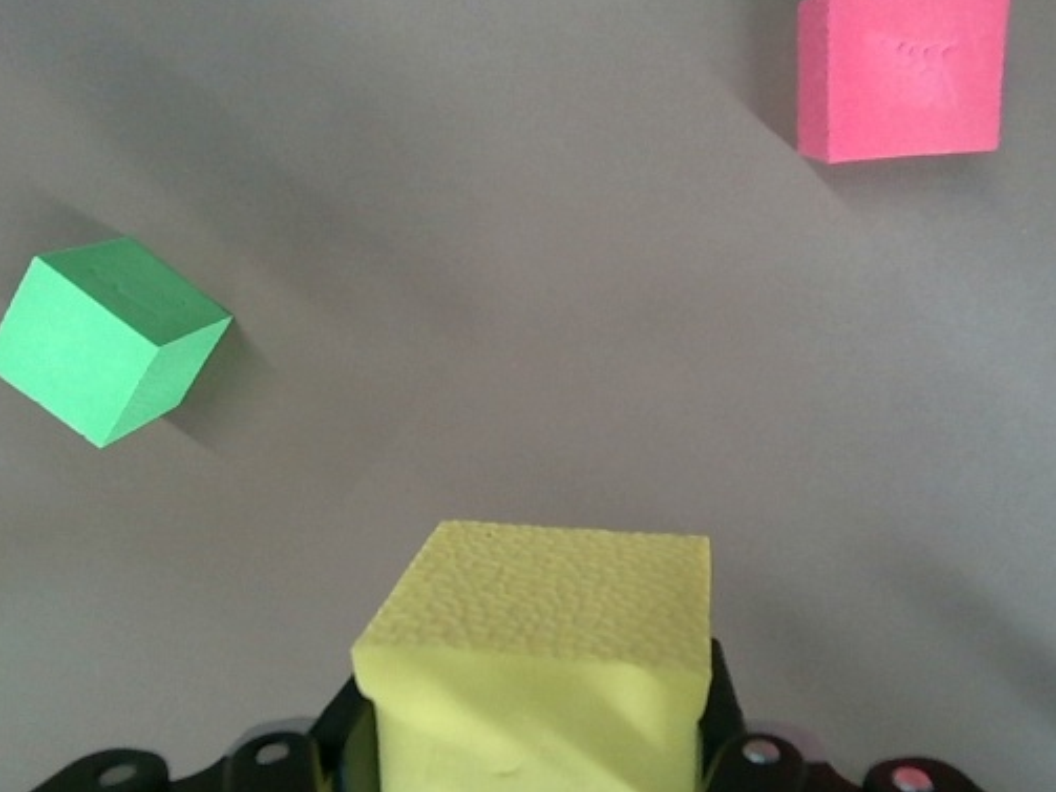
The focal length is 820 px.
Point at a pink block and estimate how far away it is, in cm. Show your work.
Location: (899, 55)
Endpoints: (800, 74), (1003, 61)
Size in pixels = √((1003 − 800)² + (74 − 61)²) = 203 px
Actual size ≈ 7.3 cm
Depth = focal length × actual size / size in pixels = 820 × 7.3 / 203 = 29.5 cm
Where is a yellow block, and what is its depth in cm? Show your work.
Location: (532, 664)
Endpoints: (378, 709), (702, 709)
Size in pixels = 702 − 378 = 324 px
Actual size ≈ 5.2 cm
Depth = focal length × actual size / size in pixels = 820 × 5.2 / 324 = 13.2 cm
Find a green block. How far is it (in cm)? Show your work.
Location: (108, 337)
Endpoints: (23, 277), (185, 393)
Size in pixels = √((185 − 23)² + (393 − 277)²) = 199 px
Actual size ≈ 8.6 cm
Depth = focal length × actual size / size in pixels = 820 × 8.6 / 199 = 35.4 cm
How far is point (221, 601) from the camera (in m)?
0.46
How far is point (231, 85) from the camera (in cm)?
35.9
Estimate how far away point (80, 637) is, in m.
0.47
